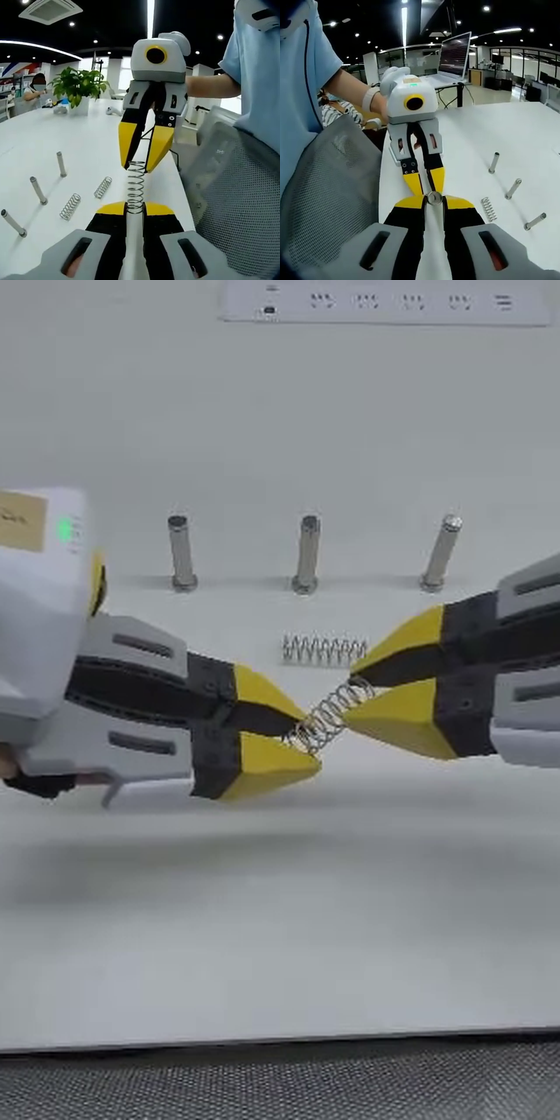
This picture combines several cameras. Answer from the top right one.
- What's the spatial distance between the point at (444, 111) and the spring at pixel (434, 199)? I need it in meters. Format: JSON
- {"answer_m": 0.522}
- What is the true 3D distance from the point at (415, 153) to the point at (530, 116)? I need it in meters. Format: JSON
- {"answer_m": 0.619}
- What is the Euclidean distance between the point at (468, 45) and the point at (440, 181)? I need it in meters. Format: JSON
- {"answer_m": 0.522}
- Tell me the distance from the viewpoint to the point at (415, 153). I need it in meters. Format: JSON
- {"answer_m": 0.358}
